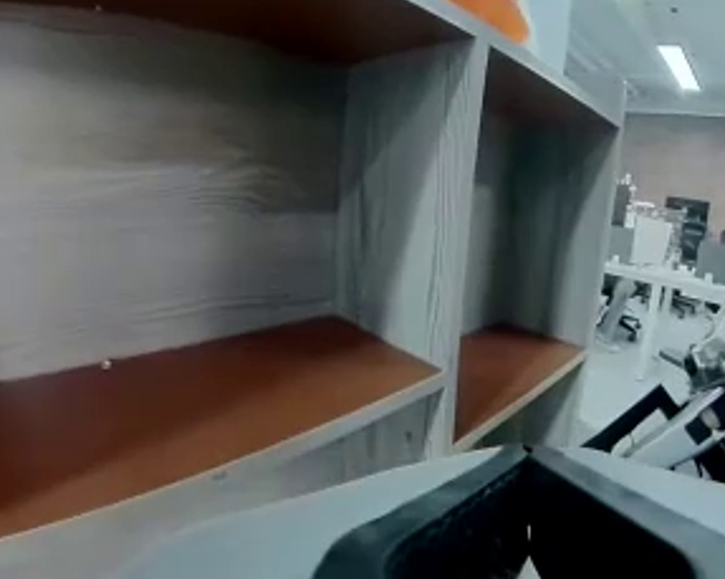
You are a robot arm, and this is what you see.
(1) Do you think the spot at pixel <637, 474> or the spot at pixel <562, 135> is closer to the camera?
Solution: The spot at pixel <637, 474>.
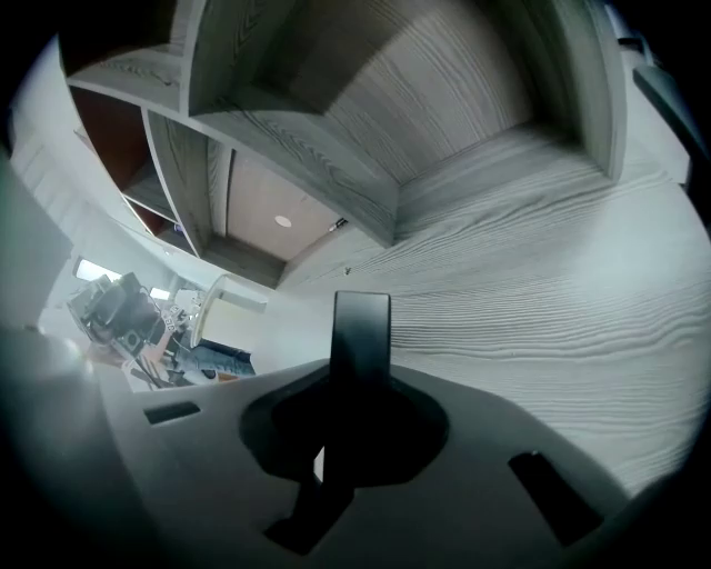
(2) Do you think the spot at pixel <277, 252> or the spot at pixel <272, 151> is closer to the camera?
Solution: The spot at pixel <272, 151>.
